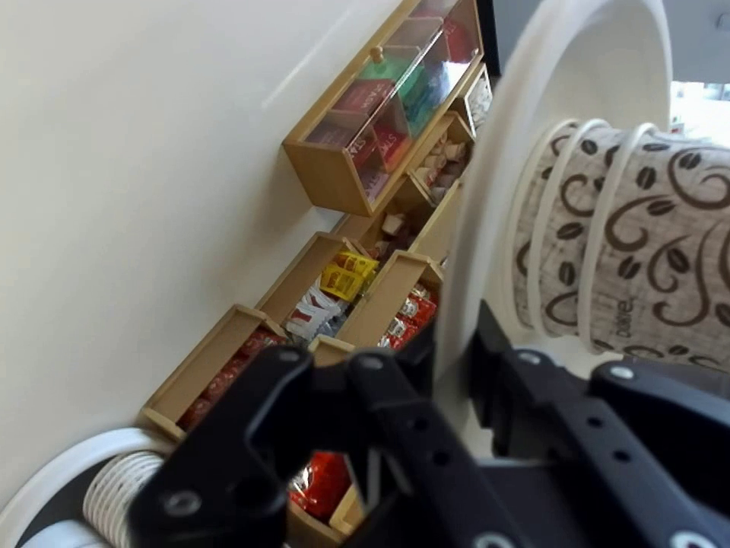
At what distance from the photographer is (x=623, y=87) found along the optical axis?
7.98 inches

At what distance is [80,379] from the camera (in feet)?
1.71

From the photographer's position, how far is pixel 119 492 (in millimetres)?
514

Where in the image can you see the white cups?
(704, 250)

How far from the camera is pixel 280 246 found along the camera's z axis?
0.71m

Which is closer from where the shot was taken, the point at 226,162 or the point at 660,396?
the point at 660,396

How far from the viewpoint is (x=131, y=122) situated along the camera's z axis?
50.7 cm

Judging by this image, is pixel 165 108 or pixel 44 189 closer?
pixel 44 189

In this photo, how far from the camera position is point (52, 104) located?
0.45 meters

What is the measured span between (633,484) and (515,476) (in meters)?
0.02

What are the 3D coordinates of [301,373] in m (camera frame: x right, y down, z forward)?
(-0.014, 0.021, 0.118)

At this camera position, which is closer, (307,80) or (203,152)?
(203,152)

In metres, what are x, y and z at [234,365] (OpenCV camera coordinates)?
(-0.145, 0.101, 0.613)

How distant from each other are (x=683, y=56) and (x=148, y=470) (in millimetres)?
2710

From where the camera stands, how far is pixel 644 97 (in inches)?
8.16

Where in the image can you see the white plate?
(487, 175)

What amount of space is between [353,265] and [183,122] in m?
0.28

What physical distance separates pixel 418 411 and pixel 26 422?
19.96 inches

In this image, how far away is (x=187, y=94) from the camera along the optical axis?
1.802ft
